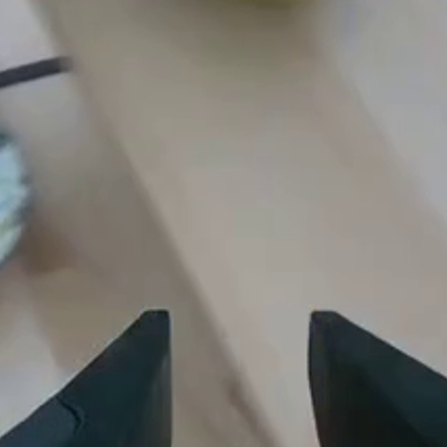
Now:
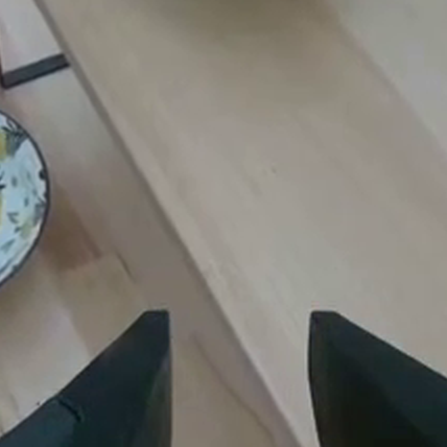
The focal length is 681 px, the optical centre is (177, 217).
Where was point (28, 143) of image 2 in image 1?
[10, 146]
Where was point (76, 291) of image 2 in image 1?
[44, 298]
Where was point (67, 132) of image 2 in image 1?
[44, 139]
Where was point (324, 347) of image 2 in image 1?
on the gripper
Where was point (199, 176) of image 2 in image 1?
[194, 191]
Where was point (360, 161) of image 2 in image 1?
[344, 189]
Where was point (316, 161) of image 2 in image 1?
[304, 186]
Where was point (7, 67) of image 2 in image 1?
out of view
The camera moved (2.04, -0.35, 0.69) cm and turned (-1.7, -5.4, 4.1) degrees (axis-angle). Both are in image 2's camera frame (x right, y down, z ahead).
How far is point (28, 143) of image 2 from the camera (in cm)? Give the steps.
Same point in image 1: (10, 146)
Lens distortion: small
Corrected for the turn = (10, 146) rotated by (1.7, 5.4, -4.1) degrees = (71, 137)
Disparity in x = 71 - 28 = 43 px
Pixels from centre = 71 - 177 = -106 px
Depth = (focal length · move right - pixels from centre · move ahead) / disparity = (681 · 2.04 - (-106) · 0.69) / 43 = (1389.24 - (-73.14)) / 43 = 1462.38 / 43 = 34.0 cm
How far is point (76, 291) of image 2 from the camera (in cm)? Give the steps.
Same point in image 1: (44, 298)
Lens distortion: small
Corrected for the turn = (44, 298) rotated by (1.7, 5.4, -4.1) degrees = (115, 283)
Disparity in x = 115 - 76 = 39 px
Pixels from centre = 115 - 177 = -62 px
Depth = (focal length · move right - pixels from centre · move ahead) / disparity = (681 · 2.04 - (-62) · 0.69) / 39 = (1389.24 - (-42.78)) / 39 = 1432.02 / 39 = 36.7 cm
